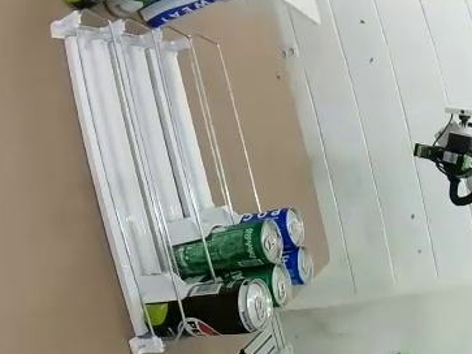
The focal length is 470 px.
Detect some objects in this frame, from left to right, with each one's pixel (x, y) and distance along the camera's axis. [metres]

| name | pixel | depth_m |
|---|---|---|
| black soda can | [239, 306] | 0.448 |
| green soda can | [259, 242] | 0.512 |
| green soda can | [277, 279] | 0.529 |
| blue soda can | [289, 220] | 0.586 |
| blue soda can | [298, 262] | 0.594 |

